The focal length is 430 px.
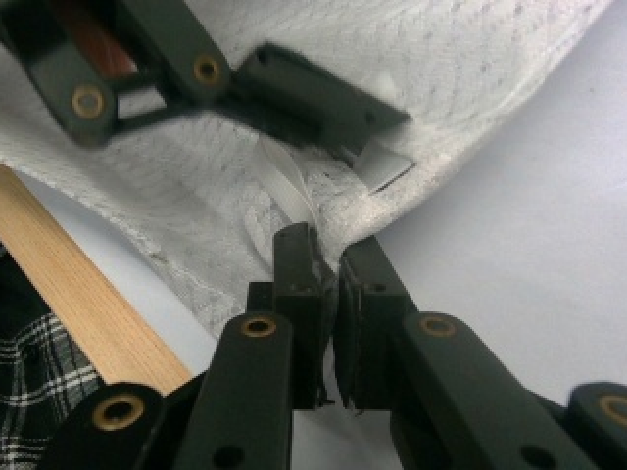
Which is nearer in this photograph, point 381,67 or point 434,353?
point 434,353

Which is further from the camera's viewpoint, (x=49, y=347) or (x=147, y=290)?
(x=49, y=347)

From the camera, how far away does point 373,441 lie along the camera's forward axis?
0.111 m

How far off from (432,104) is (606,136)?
0.152 ft

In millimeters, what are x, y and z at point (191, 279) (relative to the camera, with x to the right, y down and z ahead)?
(-33, 12, 113)

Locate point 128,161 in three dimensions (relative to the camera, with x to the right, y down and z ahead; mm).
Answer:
(-65, -26, 146)

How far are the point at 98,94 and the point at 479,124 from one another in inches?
3.15

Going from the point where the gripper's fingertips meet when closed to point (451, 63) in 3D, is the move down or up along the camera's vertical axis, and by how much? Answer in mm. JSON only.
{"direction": "up", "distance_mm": 50}

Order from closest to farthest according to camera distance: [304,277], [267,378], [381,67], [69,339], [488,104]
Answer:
[267,378] → [304,277] → [488,104] → [381,67] → [69,339]

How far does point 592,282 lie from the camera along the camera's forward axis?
105 millimetres

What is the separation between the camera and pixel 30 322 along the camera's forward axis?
0.196 metres

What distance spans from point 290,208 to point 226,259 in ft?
0.084

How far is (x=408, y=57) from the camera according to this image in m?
0.121

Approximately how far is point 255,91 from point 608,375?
0.329 feet

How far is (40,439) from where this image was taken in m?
0.169

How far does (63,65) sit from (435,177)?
7.4 cm

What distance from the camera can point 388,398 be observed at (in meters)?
0.076

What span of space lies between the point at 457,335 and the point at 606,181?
7.3 centimetres

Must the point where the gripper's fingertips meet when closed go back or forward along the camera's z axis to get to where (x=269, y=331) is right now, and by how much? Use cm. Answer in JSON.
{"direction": "back", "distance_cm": 4.5}

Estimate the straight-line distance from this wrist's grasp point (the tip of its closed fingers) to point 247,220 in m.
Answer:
0.022

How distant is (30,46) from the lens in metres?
0.071

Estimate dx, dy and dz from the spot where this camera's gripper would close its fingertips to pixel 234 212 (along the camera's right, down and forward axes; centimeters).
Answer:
(-2.4, -1.3, 0.8)

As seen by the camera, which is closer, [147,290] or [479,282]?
[479,282]

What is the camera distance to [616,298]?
4.04 inches

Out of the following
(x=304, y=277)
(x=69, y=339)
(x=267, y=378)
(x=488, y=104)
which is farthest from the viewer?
(x=69, y=339)

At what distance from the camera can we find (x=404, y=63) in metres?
0.121

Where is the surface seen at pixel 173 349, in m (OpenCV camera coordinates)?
(-0.045, 0.037, 0.133)
